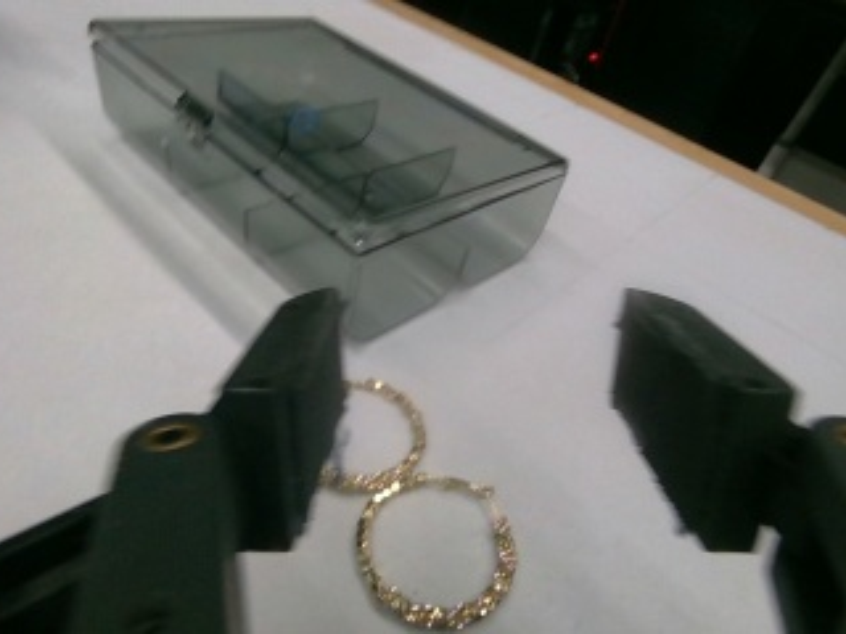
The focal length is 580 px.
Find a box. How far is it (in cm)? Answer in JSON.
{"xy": [379, 191], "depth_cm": 26.1}
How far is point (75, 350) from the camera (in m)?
0.184
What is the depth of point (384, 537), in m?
0.159
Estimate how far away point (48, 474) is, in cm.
15.2
